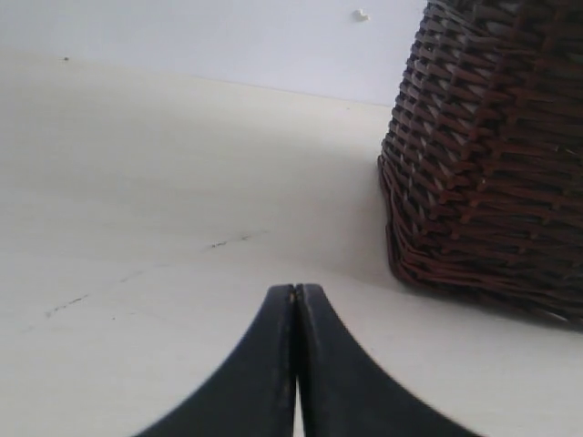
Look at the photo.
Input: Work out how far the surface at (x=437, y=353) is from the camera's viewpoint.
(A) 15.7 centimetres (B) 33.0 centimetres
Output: (B)
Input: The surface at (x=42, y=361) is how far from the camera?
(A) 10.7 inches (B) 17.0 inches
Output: (A)
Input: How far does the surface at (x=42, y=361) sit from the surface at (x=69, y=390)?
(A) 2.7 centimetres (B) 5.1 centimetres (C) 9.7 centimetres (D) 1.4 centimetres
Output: (A)
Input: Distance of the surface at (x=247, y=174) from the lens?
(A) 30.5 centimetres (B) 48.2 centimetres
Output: (B)
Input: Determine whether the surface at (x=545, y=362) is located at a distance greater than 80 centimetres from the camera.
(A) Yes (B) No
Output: (B)
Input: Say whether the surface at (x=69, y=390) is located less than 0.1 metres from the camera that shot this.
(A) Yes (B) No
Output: (B)
